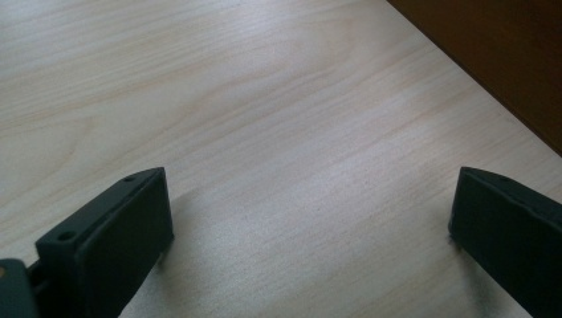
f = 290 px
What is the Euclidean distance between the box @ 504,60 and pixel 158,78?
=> About 14 cm apart.
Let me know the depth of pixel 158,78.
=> That's 13 cm.
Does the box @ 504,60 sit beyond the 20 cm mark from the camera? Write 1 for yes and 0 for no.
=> 0
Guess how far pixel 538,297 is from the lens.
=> Approximately 6 cm.
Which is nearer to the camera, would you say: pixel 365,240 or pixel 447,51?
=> Pixel 365,240 is closest.
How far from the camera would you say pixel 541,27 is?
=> About 10 cm from the camera.
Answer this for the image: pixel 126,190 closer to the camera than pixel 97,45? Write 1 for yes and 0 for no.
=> 1
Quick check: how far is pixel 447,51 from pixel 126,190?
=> 14 cm or so.
